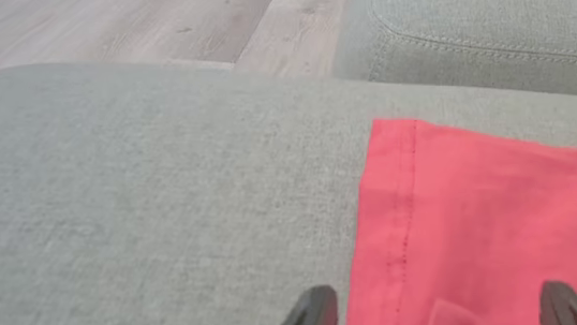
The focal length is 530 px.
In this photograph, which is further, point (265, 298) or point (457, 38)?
point (457, 38)

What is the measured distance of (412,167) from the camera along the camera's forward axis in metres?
0.186

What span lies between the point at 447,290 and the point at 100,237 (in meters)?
0.119

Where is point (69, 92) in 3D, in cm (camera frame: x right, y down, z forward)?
(-10.5, -3.2, 30.6)

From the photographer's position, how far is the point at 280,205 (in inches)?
7.83

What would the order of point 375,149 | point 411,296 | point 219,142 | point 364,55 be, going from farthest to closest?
point 364,55 → point 219,142 → point 375,149 → point 411,296

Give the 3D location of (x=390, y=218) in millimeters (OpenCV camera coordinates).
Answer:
(32, 17, 165)

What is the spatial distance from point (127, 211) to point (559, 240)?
15.2cm

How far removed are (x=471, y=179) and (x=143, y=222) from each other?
0.379 feet

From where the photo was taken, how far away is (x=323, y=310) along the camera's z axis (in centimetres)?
9.4

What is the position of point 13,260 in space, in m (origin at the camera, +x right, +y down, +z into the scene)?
(-0.086, 0.032, 0.191)

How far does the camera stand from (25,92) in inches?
12.27

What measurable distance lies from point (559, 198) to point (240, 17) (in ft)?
4.226

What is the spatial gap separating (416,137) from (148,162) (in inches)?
4.24

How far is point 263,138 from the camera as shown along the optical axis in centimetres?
24.4

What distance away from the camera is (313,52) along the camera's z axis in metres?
1.245

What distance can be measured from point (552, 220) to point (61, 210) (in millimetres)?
174

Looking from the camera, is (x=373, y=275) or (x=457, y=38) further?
(x=457, y=38)

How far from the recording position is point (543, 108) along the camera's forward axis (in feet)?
0.852

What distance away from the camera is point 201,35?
1315 mm

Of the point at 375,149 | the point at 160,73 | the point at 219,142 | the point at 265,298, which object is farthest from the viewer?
the point at 160,73

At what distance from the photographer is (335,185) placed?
0.679 ft

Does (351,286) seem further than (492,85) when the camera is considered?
No
